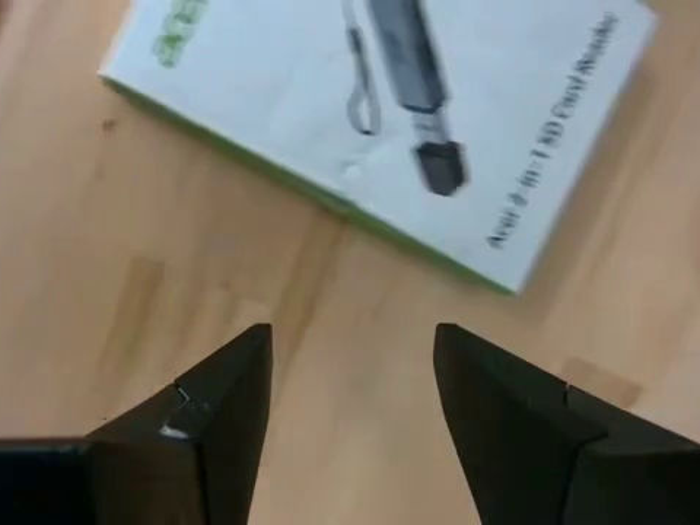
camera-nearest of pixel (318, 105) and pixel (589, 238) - pixel (318, 105)
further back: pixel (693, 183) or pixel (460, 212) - pixel (693, 183)
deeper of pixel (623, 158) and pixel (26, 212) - pixel (623, 158)
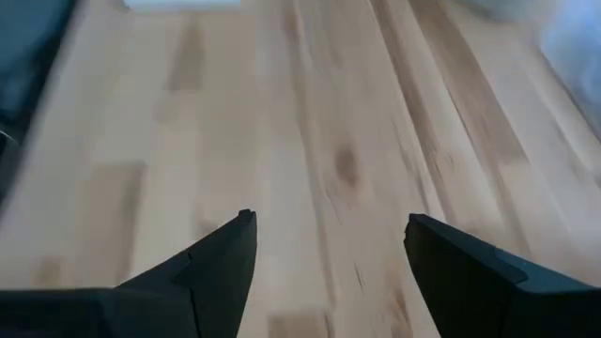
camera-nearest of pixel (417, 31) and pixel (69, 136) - pixel (69, 136)
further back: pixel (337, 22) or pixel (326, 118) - pixel (337, 22)
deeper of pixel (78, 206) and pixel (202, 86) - pixel (202, 86)
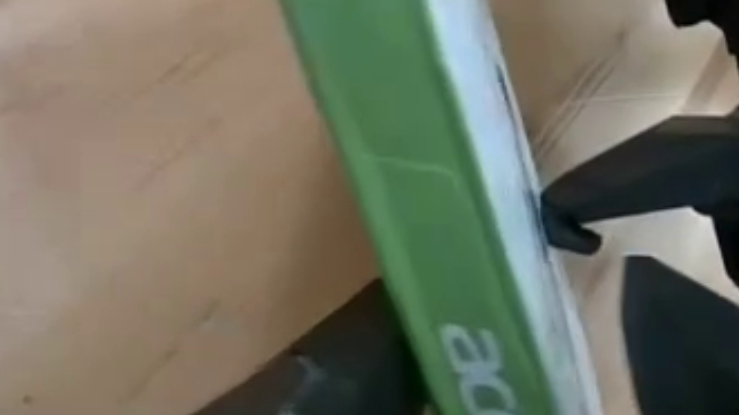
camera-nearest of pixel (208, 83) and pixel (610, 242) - pixel (208, 83)
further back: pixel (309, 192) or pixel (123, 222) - pixel (309, 192)
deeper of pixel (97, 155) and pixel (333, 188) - pixel (333, 188)
